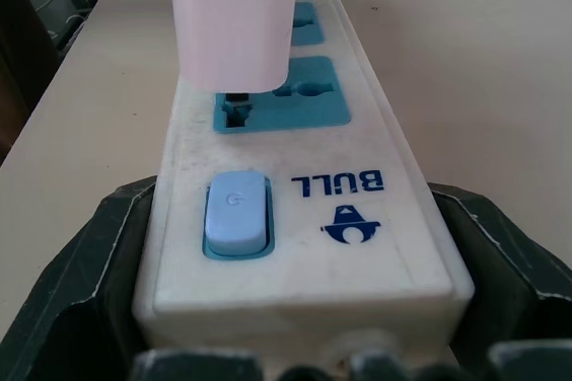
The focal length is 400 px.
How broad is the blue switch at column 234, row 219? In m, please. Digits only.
0.010

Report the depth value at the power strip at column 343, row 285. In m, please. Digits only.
0.063

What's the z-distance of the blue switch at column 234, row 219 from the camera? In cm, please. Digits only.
6.9

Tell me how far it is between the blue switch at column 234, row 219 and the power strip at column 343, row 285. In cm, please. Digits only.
2.1

